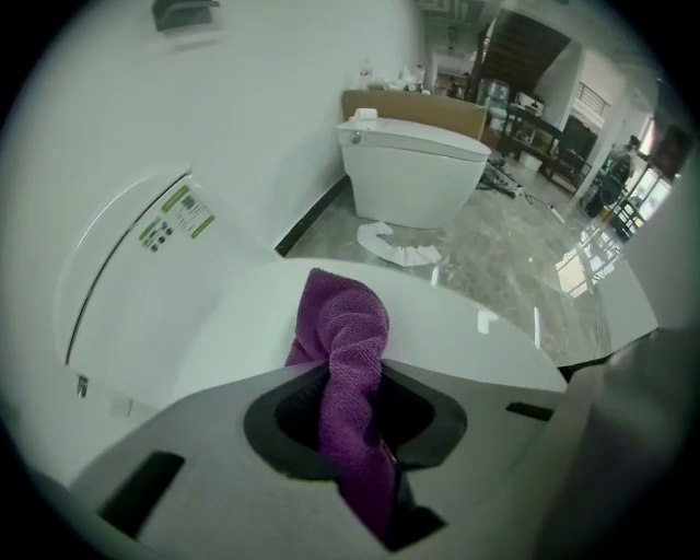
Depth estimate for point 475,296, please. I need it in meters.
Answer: About 0.652 meters.
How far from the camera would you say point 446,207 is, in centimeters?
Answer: Close to 73.4 centimeters.
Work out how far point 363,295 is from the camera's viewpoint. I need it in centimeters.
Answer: Roughly 12.1 centimeters.
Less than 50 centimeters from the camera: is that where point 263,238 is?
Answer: No
